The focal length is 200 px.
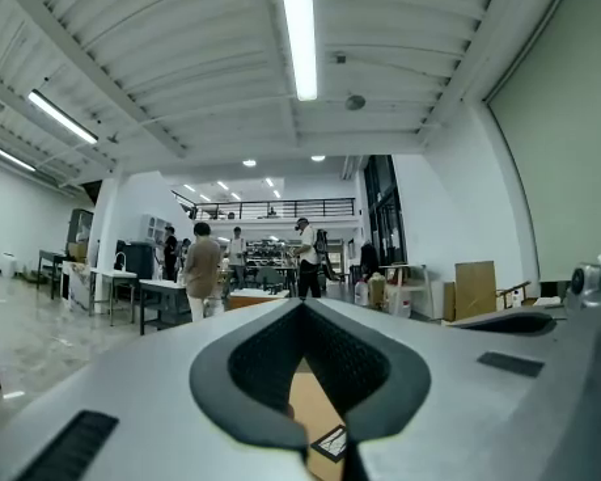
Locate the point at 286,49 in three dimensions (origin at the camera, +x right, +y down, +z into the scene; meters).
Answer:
(-0.137, -1.643, 1.241)

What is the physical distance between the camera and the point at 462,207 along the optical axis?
6.291 feet

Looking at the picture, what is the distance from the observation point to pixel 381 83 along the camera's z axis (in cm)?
160.8

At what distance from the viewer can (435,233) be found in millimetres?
2578

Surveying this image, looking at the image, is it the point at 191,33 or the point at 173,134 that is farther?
the point at 173,134

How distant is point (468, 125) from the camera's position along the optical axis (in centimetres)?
152.3

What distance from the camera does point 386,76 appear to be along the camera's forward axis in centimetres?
151.1

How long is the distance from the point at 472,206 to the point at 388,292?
1807mm

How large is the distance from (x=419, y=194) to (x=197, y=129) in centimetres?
358.6

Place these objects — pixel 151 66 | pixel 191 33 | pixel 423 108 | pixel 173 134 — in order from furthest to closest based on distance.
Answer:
pixel 173 134 > pixel 423 108 > pixel 151 66 > pixel 191 33

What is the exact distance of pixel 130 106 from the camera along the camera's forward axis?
1.61 metres

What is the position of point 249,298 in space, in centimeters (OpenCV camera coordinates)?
(-55.4, 64.0, 216.4)

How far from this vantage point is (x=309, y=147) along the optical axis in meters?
2.60

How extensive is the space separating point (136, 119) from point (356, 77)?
8.744 feet

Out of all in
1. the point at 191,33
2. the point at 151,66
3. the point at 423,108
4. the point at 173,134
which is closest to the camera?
the point at 191,33

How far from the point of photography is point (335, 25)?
1.01 meters

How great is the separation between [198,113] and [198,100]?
0.819ft

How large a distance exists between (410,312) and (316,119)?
3.14 metres

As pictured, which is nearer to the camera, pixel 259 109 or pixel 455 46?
pixel 455 46

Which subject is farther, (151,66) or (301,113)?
(301,113)

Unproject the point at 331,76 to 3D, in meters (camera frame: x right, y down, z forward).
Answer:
(0.317, -1.628, 1.564)

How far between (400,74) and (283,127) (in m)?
1.60

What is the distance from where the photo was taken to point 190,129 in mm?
2329
